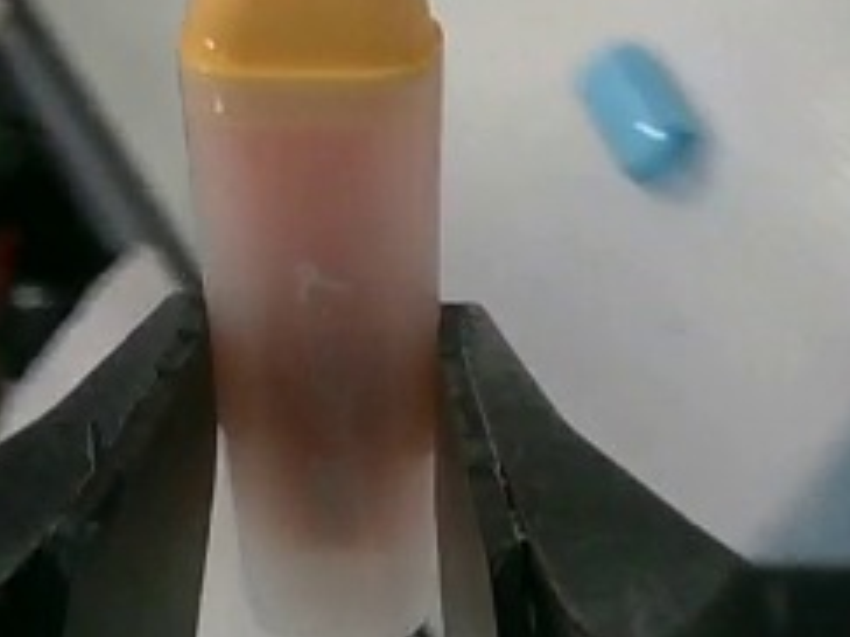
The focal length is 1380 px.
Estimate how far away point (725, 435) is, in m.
0.345
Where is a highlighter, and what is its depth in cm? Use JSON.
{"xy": [306, 40], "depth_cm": 11.8}
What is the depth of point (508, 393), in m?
0.112
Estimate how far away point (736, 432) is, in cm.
34.3
